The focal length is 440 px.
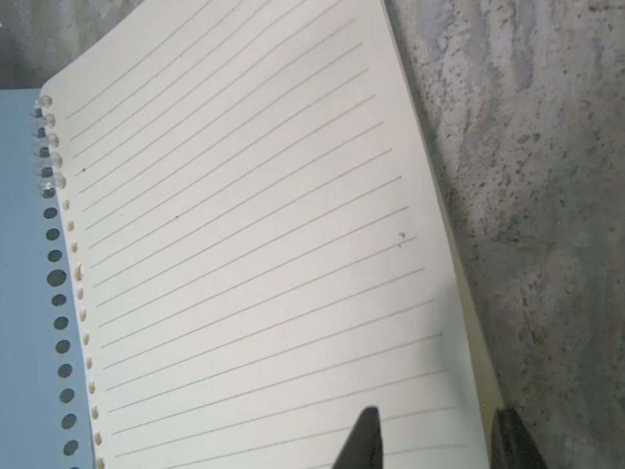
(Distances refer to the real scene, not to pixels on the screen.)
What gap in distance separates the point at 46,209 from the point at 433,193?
0.667 ft

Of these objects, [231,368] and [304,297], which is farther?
[231,368]

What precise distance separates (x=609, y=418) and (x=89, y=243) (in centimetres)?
21.9

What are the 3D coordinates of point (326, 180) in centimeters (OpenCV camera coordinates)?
(0.6, -1.6, 14.2)

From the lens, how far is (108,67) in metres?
0.225

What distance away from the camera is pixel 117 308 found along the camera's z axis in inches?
8.51

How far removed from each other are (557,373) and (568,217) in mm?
35

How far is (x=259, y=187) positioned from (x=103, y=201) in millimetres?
96

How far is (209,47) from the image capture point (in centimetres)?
18.0

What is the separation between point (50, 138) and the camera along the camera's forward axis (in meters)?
0.252

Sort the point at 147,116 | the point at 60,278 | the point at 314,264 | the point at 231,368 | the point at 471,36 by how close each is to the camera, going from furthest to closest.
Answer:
the point at 60,278 > the point at 147,116 > the point at 231,368 > the point at 314,264 > the point at 471,36

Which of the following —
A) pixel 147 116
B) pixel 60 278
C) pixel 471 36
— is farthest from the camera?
pixel 60 278

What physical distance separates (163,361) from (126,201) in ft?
0.214

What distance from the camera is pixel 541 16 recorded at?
0.316 ft

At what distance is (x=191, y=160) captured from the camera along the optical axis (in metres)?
0.186

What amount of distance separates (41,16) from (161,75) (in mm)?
118

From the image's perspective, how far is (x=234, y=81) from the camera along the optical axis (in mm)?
170

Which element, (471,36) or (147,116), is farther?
(147,116)

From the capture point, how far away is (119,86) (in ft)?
0.720

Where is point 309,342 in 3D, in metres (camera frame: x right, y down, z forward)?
(0.001, 0.031, 0.147)

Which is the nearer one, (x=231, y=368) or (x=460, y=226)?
(x=460, y=226)

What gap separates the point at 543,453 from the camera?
10.0cm

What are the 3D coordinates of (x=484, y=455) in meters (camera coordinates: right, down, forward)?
(0.044, 0.052, 0.109)
